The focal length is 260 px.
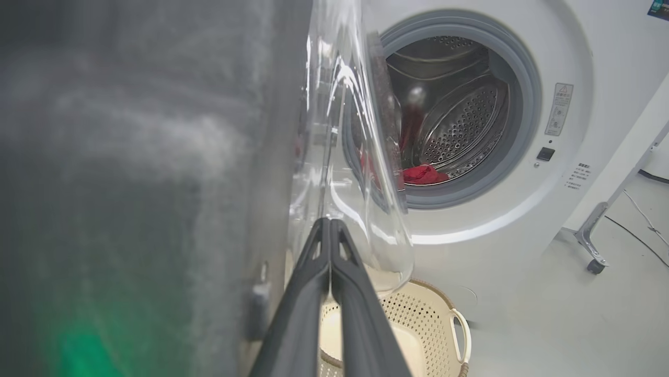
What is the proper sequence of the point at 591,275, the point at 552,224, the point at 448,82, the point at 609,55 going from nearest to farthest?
the point at 609,55 → the point at 552,224 → the point at 448,82 → the point at 591,275

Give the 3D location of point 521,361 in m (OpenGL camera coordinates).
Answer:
(0.445, -0.376, -0.582)

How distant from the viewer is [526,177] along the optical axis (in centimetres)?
43.4

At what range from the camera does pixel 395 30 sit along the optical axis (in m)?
0.370

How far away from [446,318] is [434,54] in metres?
0.604

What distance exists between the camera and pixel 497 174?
43.9 cm

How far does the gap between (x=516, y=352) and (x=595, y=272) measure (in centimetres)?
63.8

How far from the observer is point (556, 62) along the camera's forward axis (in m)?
0.345

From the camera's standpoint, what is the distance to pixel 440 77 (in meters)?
0.640

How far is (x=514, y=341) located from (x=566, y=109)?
0.566 metres

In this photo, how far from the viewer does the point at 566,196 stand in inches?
16.49

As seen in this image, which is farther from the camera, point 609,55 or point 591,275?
point 591,275

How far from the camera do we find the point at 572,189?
16.21 inches

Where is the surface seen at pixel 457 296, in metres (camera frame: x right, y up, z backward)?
(0.284, -0.216, -0.581)

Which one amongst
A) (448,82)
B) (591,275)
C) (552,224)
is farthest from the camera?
(591,275)

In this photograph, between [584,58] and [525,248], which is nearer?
[584,58]

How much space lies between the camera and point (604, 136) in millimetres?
363

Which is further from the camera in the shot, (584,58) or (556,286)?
(556,286)

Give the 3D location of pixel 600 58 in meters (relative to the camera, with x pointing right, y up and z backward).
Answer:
(0.361, 0.197, -0.320)

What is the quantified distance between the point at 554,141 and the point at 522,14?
19.8 centimetres

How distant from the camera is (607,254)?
40.91 inches

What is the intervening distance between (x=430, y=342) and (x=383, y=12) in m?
0.616

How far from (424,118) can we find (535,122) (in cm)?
35.5
